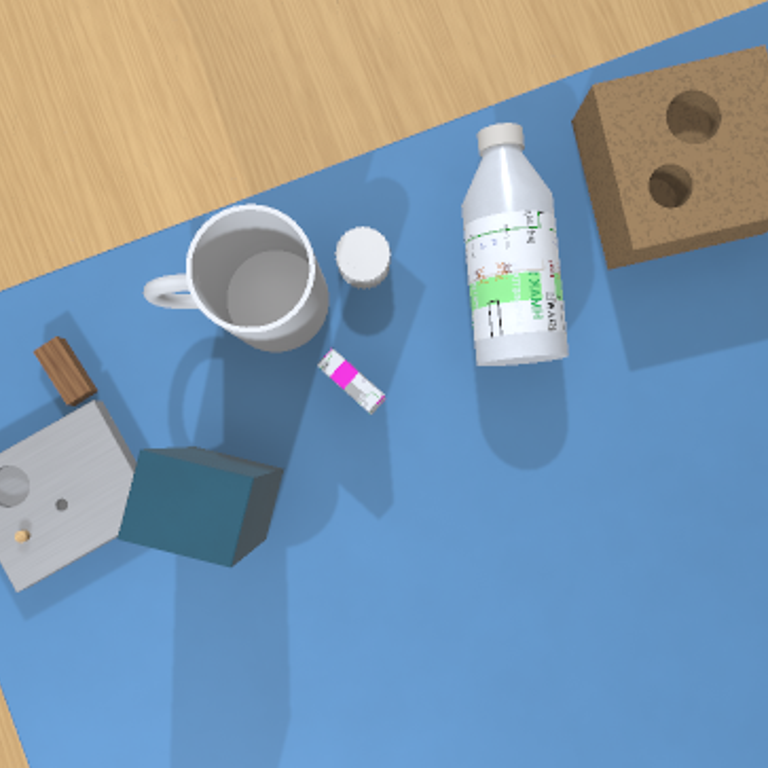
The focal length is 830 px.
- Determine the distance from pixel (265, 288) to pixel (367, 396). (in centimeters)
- 11.9 cm
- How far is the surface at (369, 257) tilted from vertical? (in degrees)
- 90°
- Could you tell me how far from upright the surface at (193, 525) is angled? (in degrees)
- 90°
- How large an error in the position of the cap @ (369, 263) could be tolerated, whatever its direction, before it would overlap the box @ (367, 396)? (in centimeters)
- 5.0 cm
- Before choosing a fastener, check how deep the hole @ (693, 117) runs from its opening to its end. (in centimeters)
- 1.8 cm
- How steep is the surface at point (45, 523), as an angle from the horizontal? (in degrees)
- 0°
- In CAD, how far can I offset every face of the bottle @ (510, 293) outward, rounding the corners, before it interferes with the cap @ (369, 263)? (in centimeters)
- 5.0 cm
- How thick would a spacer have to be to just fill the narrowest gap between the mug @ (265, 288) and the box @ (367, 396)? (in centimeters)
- 2.2 cm
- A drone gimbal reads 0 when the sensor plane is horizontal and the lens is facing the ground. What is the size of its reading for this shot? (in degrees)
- 4°
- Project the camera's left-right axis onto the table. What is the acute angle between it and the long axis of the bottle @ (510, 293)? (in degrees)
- 85°
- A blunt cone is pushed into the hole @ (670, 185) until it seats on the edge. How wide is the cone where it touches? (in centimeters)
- 2.8 cm
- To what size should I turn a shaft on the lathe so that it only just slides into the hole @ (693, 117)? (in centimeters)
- 3.5 cm
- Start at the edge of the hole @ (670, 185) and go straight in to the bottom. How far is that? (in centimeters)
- 3.1 cm
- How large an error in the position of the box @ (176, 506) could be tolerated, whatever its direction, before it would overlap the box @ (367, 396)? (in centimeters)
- 6.8 cm
